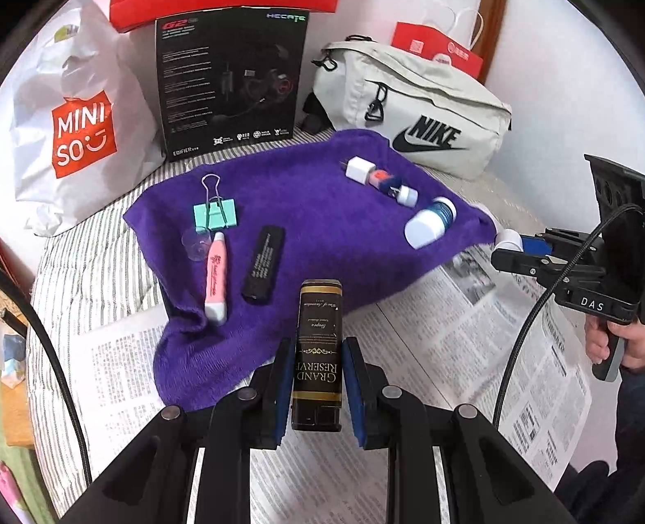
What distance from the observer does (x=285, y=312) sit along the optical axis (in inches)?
7.36

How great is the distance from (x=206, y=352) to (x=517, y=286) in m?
0.341

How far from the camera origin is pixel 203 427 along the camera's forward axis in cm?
6.1

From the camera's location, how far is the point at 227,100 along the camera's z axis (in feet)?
0.950

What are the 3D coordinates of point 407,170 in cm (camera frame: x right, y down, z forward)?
(11.9, -13.0, 32.6)

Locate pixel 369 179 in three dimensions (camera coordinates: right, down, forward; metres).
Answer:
(0.061, -0.108, 0.312)

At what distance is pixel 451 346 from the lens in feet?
0.625

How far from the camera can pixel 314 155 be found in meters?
0.315

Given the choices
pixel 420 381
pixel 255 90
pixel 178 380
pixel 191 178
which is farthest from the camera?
pixel 255 90

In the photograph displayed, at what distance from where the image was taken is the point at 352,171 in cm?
30.9

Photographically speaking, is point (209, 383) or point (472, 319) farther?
point (472, 319)

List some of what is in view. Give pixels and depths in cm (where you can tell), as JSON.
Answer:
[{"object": "pink pen", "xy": [217, 279], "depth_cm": 18.3}, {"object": "black headset box", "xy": [231, 78], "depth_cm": 26.5}, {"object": "teal binder clip", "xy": [217, 214], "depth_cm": 22.8}, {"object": "white Miniso bag", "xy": [83, 127]}, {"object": "black bar", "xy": [264, 269], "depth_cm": 19.6}, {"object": "purple towel", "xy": [322, 210], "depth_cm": 27.1}]

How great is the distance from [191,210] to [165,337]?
0.157 meters

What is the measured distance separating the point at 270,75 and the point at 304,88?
0.455 ft

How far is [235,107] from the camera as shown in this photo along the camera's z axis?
0.305 meters

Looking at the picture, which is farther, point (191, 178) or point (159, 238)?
point (191, 178)

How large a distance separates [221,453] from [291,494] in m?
0.111

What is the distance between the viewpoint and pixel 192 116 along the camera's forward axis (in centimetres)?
28.0
